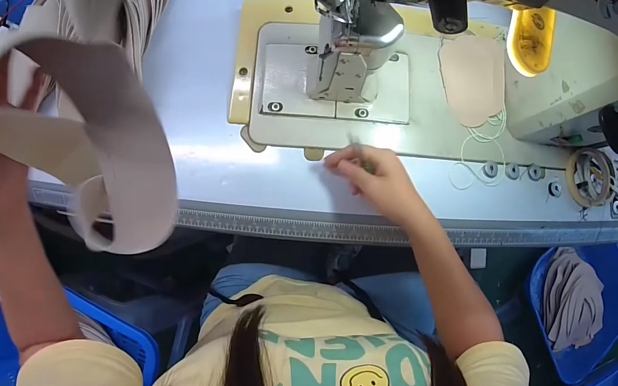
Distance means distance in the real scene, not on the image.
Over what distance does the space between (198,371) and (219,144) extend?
30.0 cm

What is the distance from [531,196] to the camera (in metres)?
0.441

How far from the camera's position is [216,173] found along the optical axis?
44.5cm

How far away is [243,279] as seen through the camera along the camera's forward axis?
0.547m

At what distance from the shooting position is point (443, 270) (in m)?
0.367

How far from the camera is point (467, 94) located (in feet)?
1.460

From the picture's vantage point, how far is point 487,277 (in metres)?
1.106

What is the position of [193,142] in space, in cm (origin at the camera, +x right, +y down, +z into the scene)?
(-15.5, -6.7, 45.2)

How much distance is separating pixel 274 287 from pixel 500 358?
0.325m

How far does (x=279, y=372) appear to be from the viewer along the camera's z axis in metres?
0.239

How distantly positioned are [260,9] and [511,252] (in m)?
1.106

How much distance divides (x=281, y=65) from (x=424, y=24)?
0.729 ft

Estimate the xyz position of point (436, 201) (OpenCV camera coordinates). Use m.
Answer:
(0.167, 0.013, 0.440)

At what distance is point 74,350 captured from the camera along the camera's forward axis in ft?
0.746

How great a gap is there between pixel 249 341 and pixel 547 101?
0.406 meters

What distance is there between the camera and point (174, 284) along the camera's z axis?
3.815 feet

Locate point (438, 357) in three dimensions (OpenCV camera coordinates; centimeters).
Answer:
(12.1, 15.1, 28.2)
